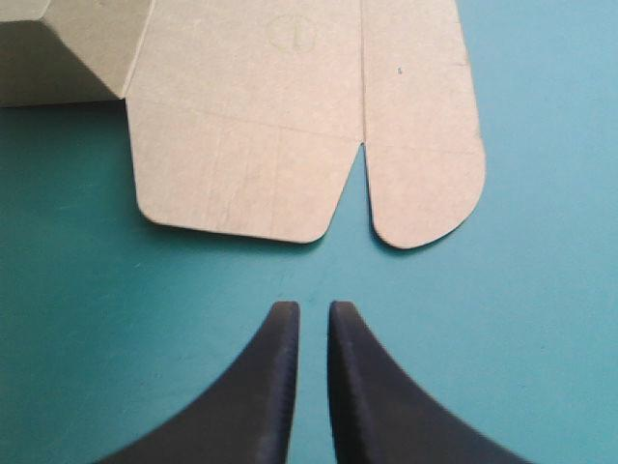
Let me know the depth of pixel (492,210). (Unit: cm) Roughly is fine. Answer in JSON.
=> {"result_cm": 36}
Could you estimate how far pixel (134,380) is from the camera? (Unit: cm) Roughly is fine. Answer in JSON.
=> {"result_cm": 27}
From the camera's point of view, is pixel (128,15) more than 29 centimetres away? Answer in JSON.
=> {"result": true}
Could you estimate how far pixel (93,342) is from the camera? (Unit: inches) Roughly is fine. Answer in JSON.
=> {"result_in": 11}
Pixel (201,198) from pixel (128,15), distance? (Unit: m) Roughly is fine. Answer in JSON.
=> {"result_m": 0.20}
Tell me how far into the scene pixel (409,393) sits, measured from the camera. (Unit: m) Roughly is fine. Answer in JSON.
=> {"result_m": 0.08}
